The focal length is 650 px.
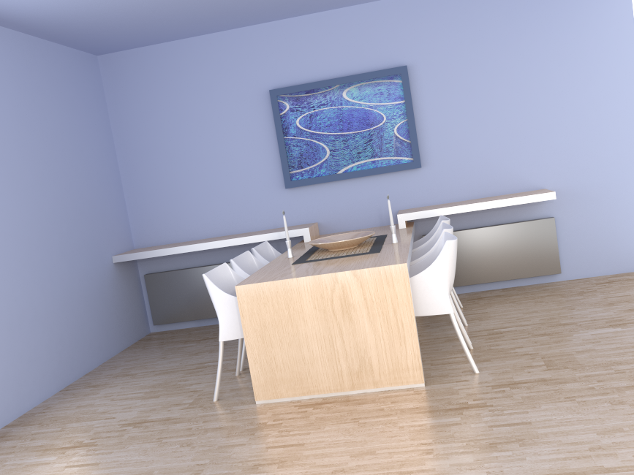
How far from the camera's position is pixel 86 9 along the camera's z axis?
4.70m

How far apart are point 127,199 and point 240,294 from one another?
117 inches

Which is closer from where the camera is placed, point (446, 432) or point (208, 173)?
point (446, 432)

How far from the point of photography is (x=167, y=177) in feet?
20.4

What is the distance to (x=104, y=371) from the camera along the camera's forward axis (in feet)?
17.1

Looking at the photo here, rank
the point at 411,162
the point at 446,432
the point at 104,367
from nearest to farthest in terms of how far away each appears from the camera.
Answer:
the point at 446,432 → the point at 104,367 → the point at 411,162

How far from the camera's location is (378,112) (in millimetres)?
5751

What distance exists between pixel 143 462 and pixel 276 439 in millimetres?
673

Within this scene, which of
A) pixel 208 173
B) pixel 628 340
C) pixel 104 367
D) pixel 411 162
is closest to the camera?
pixel 628 340

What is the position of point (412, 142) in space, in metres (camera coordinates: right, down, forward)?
(0.84, -0.84, 5.73)

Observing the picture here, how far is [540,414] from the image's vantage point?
3030 millimetres

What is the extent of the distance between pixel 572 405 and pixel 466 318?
1945 millimetres

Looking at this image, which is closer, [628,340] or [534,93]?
[628,340]

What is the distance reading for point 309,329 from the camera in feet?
12.2

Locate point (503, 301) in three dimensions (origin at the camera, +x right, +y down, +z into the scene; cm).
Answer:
(155, 53, 534)

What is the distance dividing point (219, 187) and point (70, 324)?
6.02 ft

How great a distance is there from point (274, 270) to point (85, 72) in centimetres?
302

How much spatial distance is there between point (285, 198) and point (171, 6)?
194cm

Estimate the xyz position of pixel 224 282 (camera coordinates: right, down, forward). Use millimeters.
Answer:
(-617, 300, 4337)

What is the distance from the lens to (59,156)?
17.4 feet

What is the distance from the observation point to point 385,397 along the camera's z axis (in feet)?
11.8

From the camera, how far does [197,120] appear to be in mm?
6102
